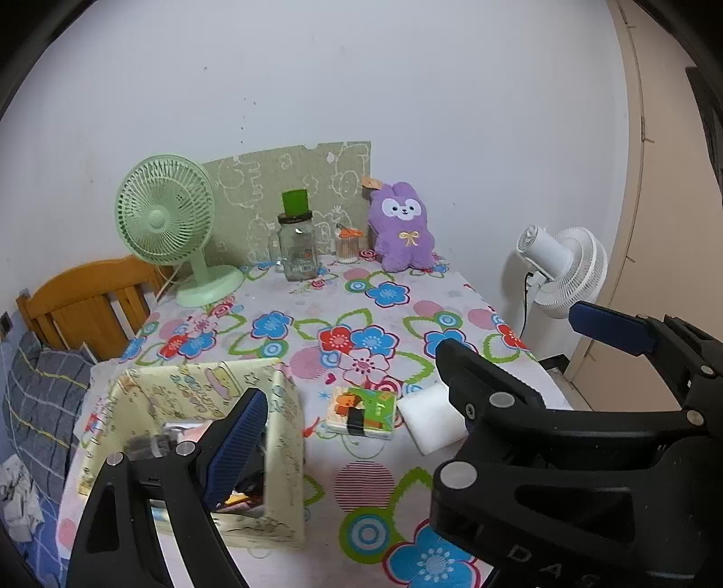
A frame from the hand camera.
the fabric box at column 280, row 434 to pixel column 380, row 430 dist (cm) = 11.4
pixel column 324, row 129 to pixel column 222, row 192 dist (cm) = 28.5
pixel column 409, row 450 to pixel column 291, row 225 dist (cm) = 44.2
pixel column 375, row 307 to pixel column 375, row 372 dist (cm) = 15.3
